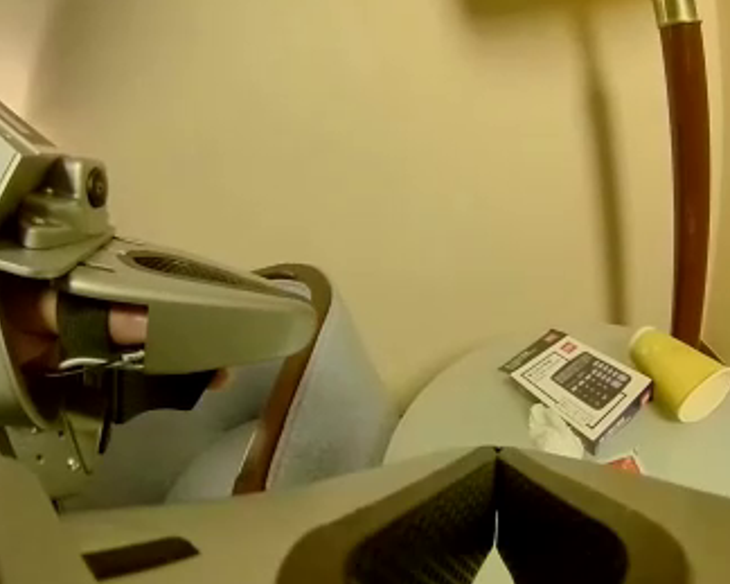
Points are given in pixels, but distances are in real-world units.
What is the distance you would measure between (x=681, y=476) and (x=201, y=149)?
42.17 inches

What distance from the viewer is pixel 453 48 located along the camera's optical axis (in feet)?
1.88

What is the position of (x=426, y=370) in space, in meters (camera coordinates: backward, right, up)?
(-0.995, 0.175, -0.236)

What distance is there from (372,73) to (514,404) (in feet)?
2.21

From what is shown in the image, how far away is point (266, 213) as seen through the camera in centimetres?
85.0

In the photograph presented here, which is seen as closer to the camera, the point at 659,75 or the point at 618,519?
the point at 618,519

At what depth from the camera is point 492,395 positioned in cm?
46.3

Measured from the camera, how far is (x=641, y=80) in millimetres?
482

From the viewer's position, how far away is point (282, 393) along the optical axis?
499mm

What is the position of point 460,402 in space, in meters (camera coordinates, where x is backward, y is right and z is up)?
(-0.481, 0.134, -0.166)

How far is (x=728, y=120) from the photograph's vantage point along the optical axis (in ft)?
1.39

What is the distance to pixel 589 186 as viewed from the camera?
63.0 centimetres

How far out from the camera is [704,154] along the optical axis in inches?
12.07

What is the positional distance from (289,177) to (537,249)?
611mm

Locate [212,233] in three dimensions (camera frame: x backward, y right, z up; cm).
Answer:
(-91.3, -40.1, 14.5)

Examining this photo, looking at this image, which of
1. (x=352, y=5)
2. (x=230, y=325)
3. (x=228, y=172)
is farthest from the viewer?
(x=228, y=172)

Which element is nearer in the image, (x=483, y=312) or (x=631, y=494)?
(x=631, y=494)

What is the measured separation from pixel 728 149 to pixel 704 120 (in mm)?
414

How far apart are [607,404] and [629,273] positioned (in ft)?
1.93

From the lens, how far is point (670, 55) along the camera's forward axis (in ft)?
0.91

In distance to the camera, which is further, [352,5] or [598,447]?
[352,5]

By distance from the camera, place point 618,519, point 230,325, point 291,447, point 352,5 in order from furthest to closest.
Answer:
point 352,5 → point 291,447 → point 230,325 → point 618,519

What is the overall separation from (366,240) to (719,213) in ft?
3.10
